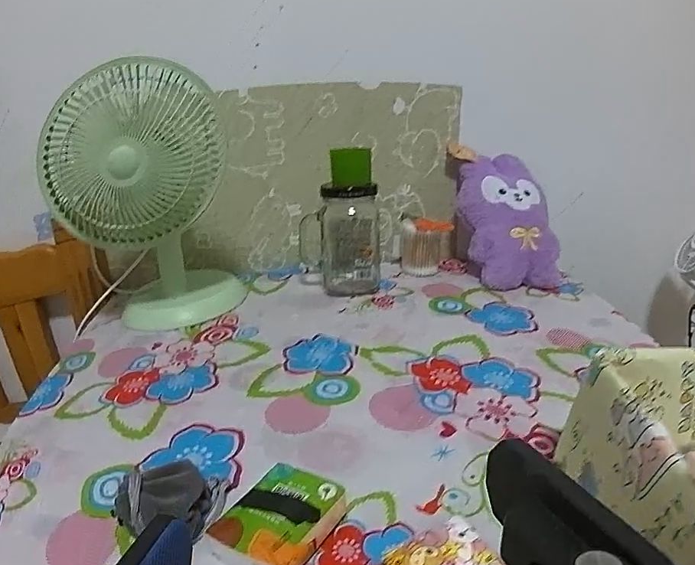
- Could you estimate how far the spot at (11, 419) is from the camera? In millimetres, please. Answer in JSON.
- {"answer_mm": 707}
- Which sits further from the lens, the spot at (295, 527) or the spot at (440, 225)? Answer in JSON.
- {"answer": "spot at (440, 225)"}
- Distance between the spot at (151, 268) and the spot at (642, 461) please
In millimetres, please. Answer in JSON.
- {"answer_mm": 692}
- how much deeper in the frame is the spot at (373, 383) than the spot at (631, 462)
In millimetres, please. Answer in JSON.
- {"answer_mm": 221}
- Estimate the distance between the camera and the spot at (642, 461). In millimetres, please. Answer in JSON.
- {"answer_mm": 176}
